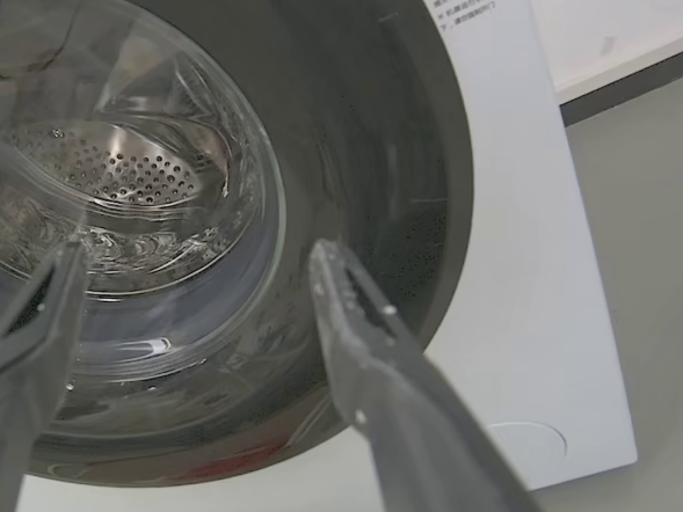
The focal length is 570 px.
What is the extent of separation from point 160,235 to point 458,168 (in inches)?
8.75

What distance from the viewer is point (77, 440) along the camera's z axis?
43.8 centimetres

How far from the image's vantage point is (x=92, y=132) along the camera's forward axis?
1.180 feet

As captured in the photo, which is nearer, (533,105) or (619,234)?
(533,105)

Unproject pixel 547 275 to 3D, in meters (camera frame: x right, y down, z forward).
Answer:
(0.127, 0.012, 0.411)

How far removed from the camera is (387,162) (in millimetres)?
310

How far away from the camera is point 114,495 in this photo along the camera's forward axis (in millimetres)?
531

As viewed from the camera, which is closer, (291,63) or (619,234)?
(291,63)

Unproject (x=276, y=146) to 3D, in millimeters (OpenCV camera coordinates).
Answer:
(-36, -61, 318)

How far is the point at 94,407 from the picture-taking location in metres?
0.43

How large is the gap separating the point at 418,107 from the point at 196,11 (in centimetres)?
11.6

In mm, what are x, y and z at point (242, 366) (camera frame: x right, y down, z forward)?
(-72, 81, 417)

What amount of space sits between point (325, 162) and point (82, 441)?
0.31 meters

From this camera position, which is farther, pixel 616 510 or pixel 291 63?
pixel 616 510

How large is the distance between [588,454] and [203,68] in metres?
0.46

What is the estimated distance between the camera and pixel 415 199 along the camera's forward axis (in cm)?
32.1

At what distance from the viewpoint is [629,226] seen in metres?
0.78

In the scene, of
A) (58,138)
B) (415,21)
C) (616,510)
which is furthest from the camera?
(616,510)

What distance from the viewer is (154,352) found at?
0.44 meters

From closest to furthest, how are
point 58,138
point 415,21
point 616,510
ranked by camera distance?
1. point 415,21
2. point 58,138
3. point 616,510

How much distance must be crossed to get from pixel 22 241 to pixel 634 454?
53.7 centimetres

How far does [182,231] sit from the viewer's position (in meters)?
0.41

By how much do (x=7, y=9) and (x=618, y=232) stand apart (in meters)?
0.72
